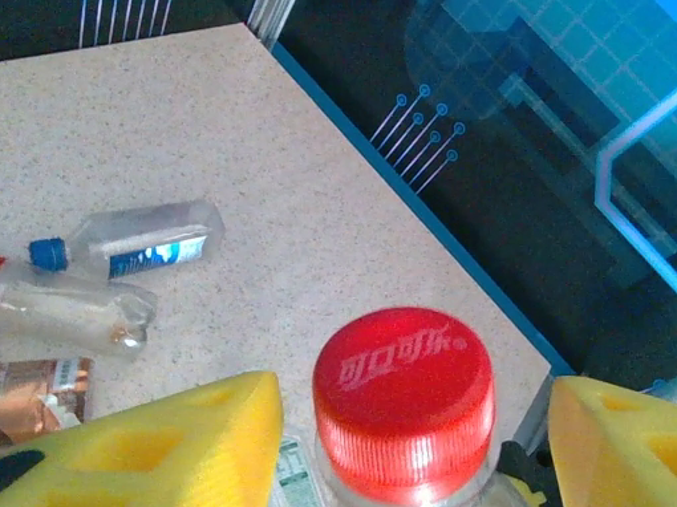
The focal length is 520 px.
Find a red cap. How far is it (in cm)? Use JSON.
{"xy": [401, 384], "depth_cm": 7.7}
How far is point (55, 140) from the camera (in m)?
0.539
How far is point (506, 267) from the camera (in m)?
0.766
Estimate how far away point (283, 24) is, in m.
0.813
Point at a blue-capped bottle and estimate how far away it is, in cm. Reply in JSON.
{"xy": [116, 244], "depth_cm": 45.9}
